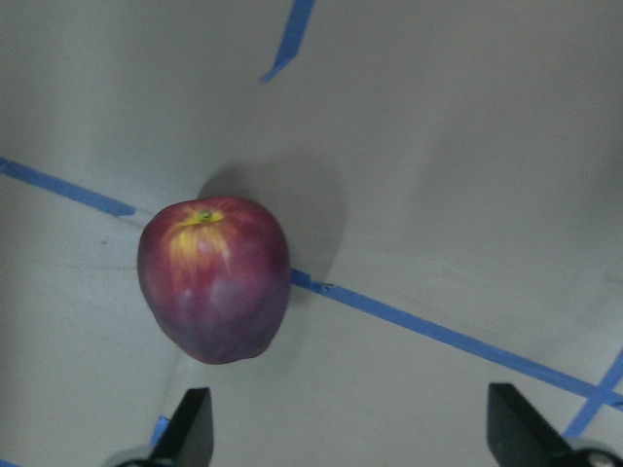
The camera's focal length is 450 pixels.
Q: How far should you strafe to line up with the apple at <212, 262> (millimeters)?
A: left: 59 mm
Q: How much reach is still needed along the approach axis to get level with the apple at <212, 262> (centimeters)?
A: ~5.4 cm
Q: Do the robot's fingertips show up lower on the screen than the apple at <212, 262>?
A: yes
